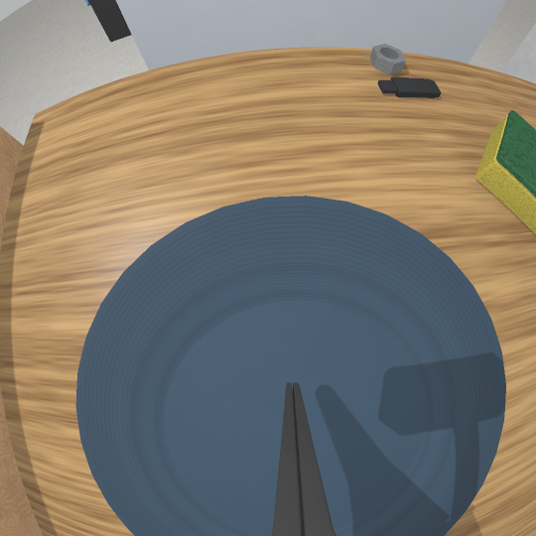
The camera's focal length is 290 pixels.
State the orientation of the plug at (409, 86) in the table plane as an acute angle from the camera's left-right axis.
10 deg

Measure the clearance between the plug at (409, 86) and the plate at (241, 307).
4.4 inches

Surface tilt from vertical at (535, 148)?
90 deg

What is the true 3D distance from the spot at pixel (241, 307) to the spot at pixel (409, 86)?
8.1 inches

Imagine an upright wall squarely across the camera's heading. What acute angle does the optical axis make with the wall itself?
12 deg

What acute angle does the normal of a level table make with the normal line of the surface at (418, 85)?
0 deg

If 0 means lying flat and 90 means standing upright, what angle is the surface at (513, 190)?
90 deg

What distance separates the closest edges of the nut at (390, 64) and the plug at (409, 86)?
0.4 inches

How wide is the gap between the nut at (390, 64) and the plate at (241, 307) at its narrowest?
5.5 inches

